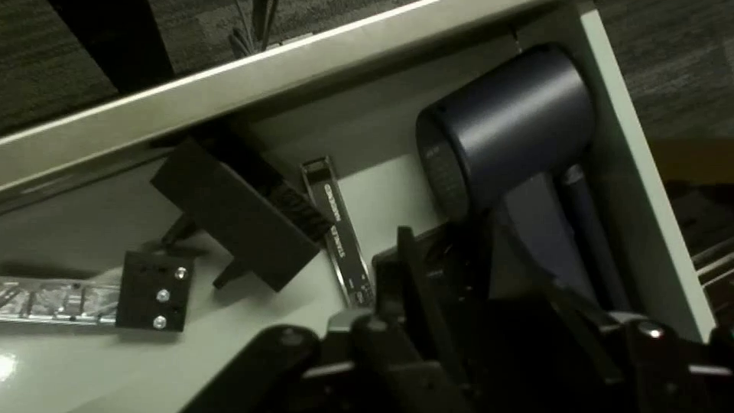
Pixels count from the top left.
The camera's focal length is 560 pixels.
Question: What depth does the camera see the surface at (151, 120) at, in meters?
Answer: 0.210 m

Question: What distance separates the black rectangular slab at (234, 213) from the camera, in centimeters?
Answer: 24.5 cm

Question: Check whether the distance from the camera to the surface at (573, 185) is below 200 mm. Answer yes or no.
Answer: no

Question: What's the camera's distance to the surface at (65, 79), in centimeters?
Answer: 101.9 cm

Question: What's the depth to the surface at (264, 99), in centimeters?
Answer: 22.0 cm

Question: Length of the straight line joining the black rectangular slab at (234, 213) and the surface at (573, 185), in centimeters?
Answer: 16.7 cm

